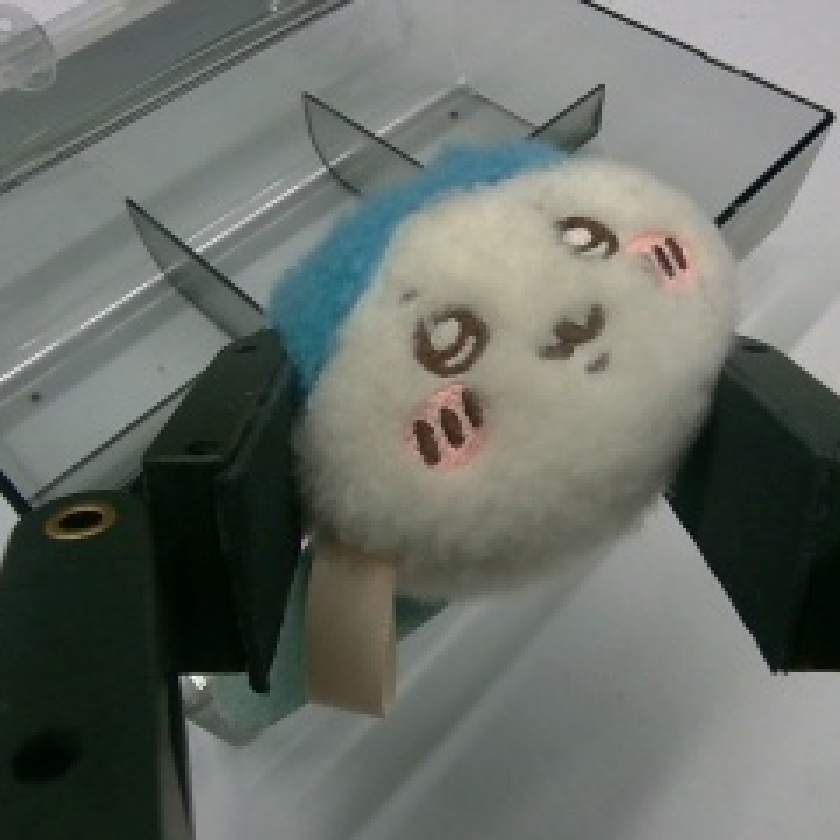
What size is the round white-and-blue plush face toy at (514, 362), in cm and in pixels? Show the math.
True size ≈ 4.9 cm
Edges: (307, 400), (734, 323)
Size in the image = √((734 − 307)² + (400 − 323)²) = 434 px
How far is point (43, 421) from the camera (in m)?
0.183
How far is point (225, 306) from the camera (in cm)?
18.2
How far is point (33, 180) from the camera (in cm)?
17.2
